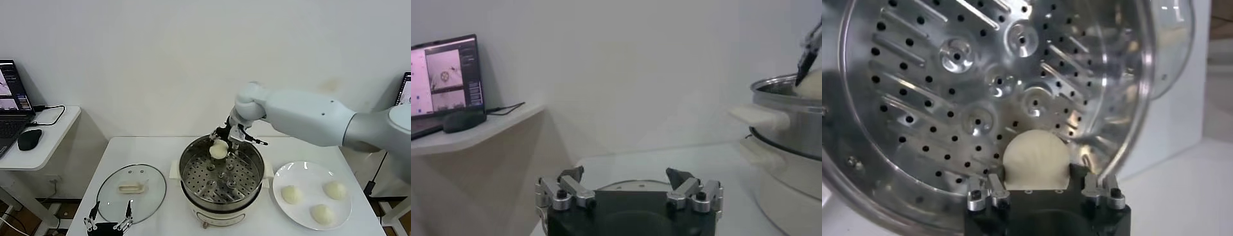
### please estimate depth for point [1171, 135]
Use millimeters.
Roughly 573 millimetres.

### Roughly how far is the perforated tray at pixel [951, 96] from point [1062, 71] in the actual scene? Use millimeters.
Roughly 135 millimetres.

### Now find how far point [1185, 139] is from point [973, 60]. Use millimeters.
Roughly 641 millimetres.

### Need the farther of point [1061, 42] and point [1185, 139] from the camera.
Point [1185, 139].

### Depth estimate for point [1062, 71], please. Use millimeters.
Roughly 264 millimetres.

